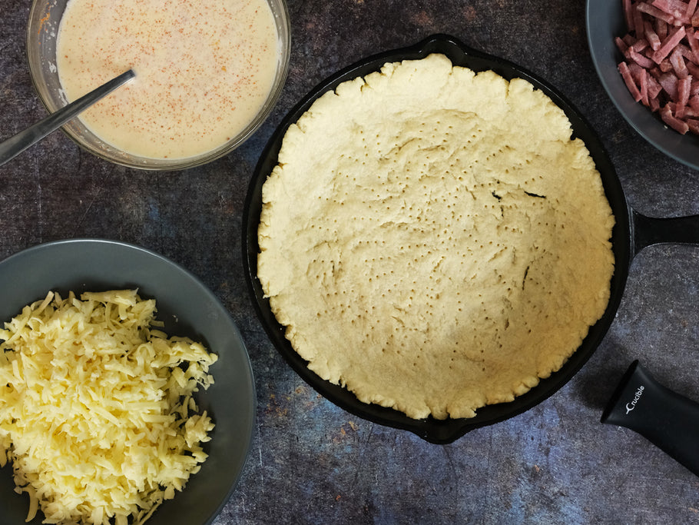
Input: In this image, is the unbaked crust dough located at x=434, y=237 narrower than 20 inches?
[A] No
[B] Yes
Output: [B] Yes
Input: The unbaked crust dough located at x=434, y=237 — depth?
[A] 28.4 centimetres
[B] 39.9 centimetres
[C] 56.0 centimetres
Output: [C] 56.0 centimetres
